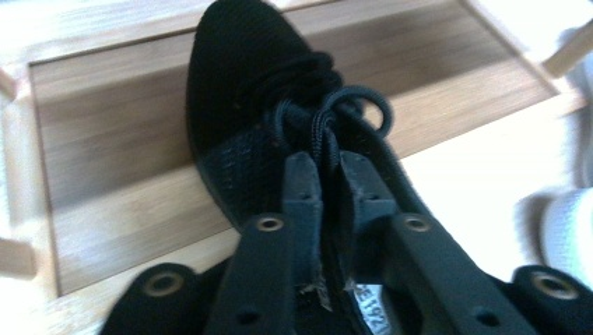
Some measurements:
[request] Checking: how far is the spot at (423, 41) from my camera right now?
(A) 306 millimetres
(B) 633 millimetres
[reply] A
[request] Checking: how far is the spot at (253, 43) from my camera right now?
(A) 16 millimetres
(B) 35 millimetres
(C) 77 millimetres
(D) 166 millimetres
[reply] D
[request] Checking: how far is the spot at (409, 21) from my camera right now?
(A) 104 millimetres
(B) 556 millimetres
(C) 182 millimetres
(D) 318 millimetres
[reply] D
